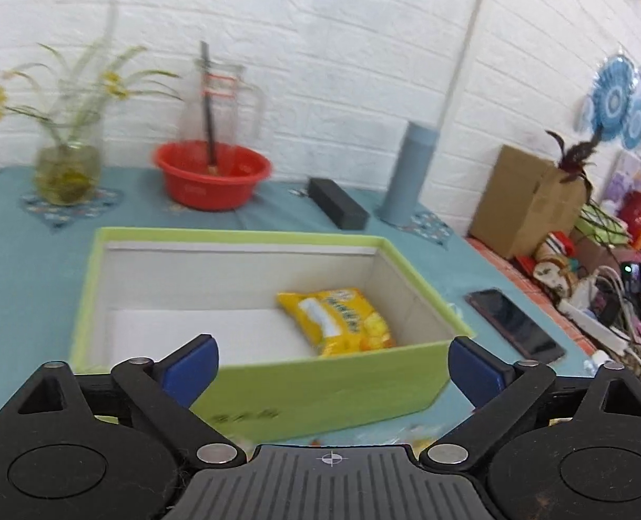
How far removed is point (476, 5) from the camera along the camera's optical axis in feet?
2.12

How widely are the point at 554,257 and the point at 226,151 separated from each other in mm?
761

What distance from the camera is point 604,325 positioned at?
662 mm

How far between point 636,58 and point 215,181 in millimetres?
1378

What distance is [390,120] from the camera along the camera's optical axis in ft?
2.45

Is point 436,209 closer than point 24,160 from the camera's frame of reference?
No

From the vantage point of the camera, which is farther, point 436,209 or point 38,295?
point 436,209

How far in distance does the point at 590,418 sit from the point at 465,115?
859 millimetres

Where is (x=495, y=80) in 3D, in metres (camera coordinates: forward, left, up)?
(0.764, -0.398, 0.411)

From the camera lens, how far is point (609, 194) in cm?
117.6

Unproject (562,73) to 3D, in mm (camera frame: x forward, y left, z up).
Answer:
(811, -641, 495)

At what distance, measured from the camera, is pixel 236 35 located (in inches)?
22.14

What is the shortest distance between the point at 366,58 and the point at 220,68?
0.29 meters

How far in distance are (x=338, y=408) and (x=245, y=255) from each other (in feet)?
0.54

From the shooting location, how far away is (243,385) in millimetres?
225

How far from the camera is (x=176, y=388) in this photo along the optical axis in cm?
10.7

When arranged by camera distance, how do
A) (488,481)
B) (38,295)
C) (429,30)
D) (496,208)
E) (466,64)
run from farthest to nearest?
(496,208) → (466,64) → (429,30) → (38,295) → (488,481)

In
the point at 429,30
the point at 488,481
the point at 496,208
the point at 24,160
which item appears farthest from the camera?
the point at 496,208

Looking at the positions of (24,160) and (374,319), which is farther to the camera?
(24,160)

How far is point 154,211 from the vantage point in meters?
0.53

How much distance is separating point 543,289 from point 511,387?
2.820ft

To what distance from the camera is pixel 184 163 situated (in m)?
0.58

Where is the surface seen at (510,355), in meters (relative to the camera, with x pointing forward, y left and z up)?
(0.430, -0.231, -0.119)
